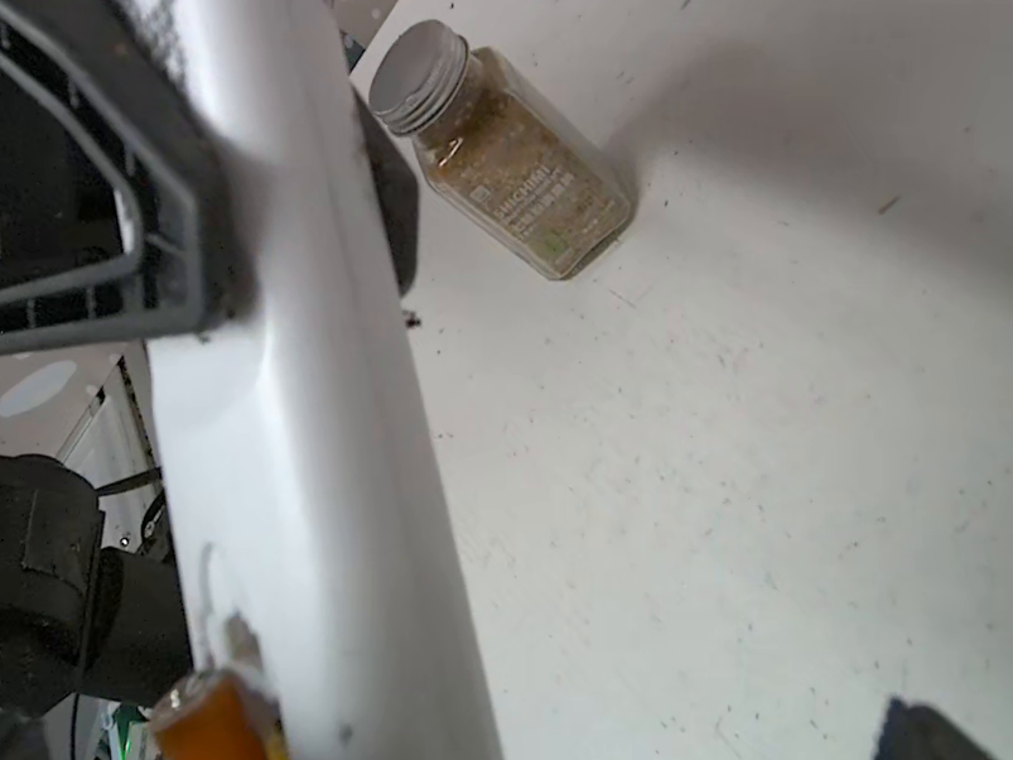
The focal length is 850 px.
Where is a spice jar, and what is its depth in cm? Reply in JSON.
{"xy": [503, 158], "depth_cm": 33.0}
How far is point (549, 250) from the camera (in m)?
0.363
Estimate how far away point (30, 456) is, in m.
0.386
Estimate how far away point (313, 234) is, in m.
0.089
